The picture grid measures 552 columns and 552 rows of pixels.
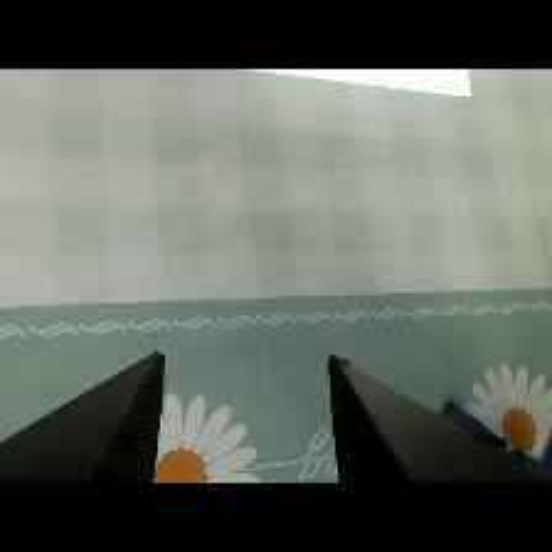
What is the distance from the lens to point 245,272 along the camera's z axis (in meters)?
0.482

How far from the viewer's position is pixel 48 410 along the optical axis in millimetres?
407

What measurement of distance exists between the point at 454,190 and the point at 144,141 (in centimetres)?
30.1

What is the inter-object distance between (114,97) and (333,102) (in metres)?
0.204

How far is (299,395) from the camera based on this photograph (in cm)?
47.1

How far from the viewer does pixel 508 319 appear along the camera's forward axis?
0.561 meters

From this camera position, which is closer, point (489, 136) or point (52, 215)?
point (52, 215)

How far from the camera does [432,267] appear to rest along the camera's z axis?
0.546 m

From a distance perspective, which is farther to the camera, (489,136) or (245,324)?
(489,136)

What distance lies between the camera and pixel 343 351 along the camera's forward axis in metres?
0.494

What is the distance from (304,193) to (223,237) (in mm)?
89

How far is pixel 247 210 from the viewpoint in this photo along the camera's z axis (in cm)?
49.7

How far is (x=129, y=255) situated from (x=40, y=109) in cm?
13.4

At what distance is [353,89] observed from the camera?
57.0cm

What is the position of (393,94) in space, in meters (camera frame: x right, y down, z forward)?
(0.134, -0.189, 0.585)

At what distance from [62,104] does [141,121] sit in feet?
0.204

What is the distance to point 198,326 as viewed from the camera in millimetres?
457

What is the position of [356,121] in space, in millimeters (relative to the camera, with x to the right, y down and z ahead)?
(93, -155, 560)

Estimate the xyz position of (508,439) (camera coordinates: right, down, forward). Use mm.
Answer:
(224, 138, 528)

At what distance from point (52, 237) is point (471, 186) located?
0.398 m
